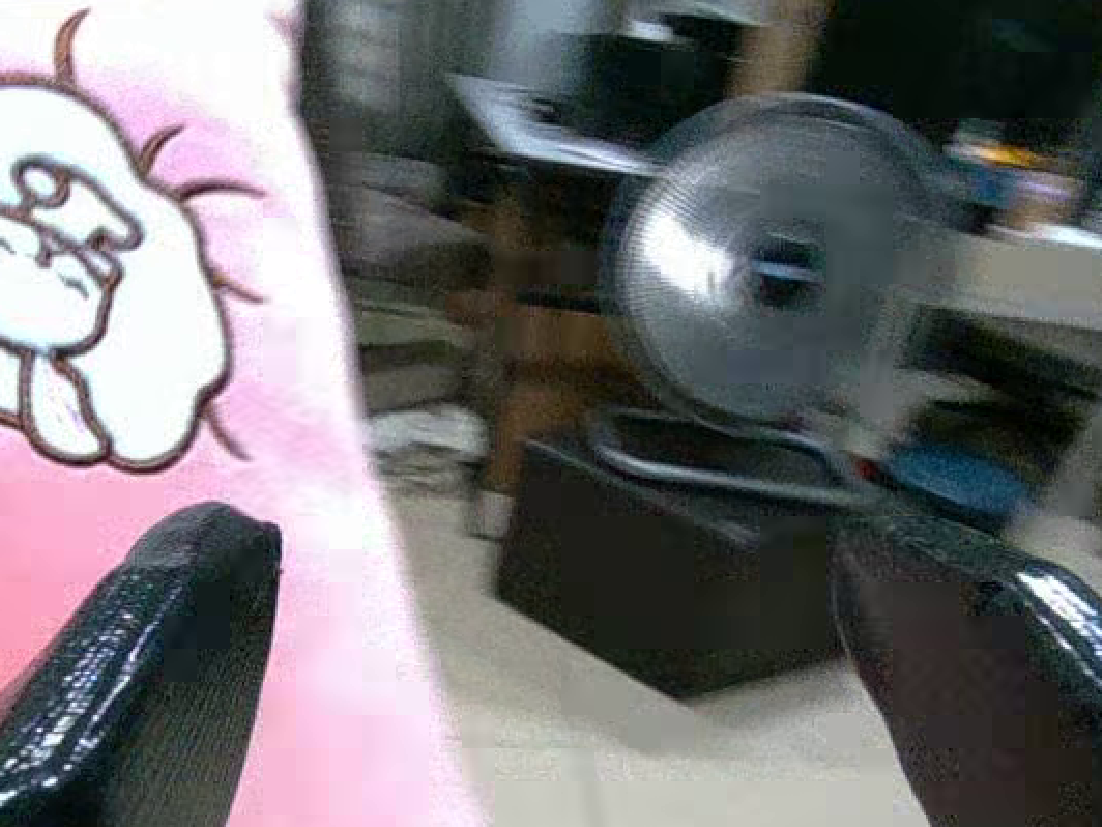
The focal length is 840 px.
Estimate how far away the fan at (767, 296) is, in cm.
110.3
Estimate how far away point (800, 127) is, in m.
1.046
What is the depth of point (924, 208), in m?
1.080
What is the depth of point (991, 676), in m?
0.075
